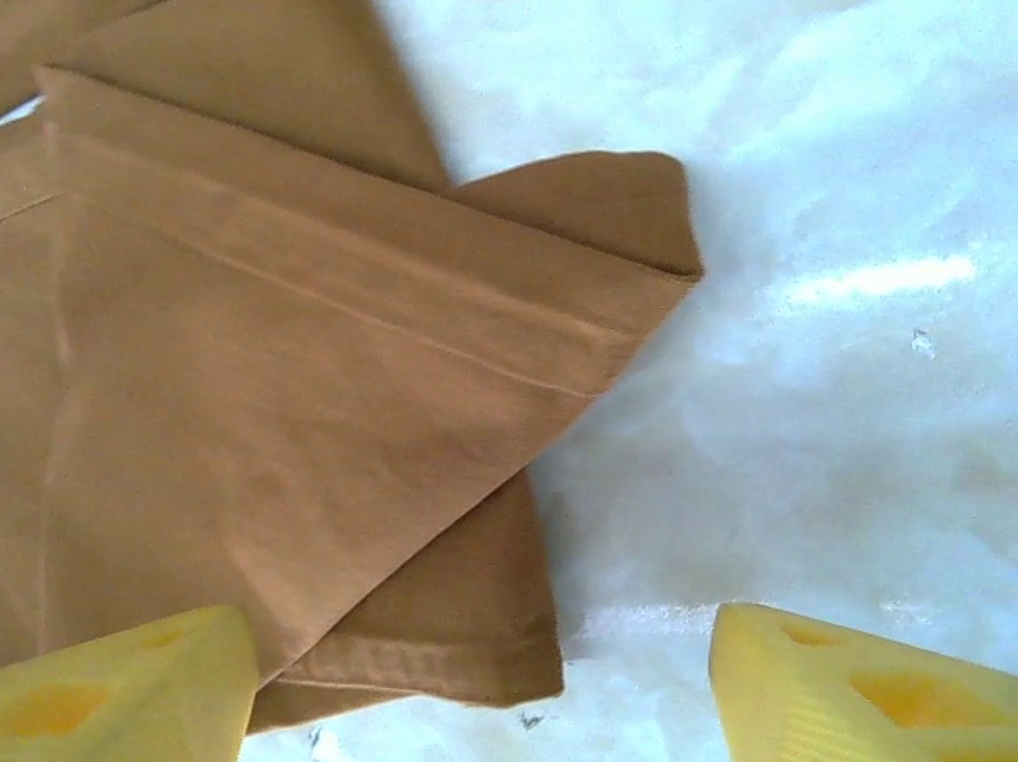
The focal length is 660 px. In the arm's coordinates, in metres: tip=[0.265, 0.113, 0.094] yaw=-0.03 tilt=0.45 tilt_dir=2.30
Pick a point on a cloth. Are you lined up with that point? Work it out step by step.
Cloth: at (298, 355)
Spot straight below the gripper: (582, 481)
Error right in the image ~ -0.074 m
Error up in the image ~ 0.033 m
Image right, in the arm's axes = (cos(yaw), sin(yaw)) = (cos(-0.03), sin(-0.03)) = (1.000, -0.030)
Image up, in the arm's axes = (-sin(yaw), cos(yaw)) = (0.030, 1.000)
Move = error right * image right + error up * image up = -0.074 * (1.000, -0.030) + 0.033 * (0.030, 1.000) = (-0.073, 0.035) m
Goal = tip + move = (0.265, 0.113) + (-0.073, 0.035) = (0.192, 0.148) m
Distance to move = sqrt((-0.073)**2 + 0.035**2) = 0.081 m
Lined up (within 0.02 m)? 0.081 >= 0.02, so no
